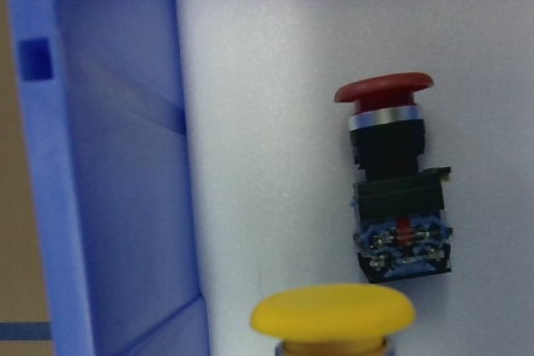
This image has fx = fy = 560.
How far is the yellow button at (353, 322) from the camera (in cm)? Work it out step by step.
Physical span ≈ 4.3 cm
Endpoints: (251, 322), (411, 322)
Span in pixels = 411 - 251 = 160 px
Distance from the camera = focal length * physical span / span in pixels = 560 * 4.3 / 160 = 15.1 cm
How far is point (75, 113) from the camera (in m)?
0.146
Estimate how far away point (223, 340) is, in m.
0.253
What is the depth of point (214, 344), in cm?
25.3
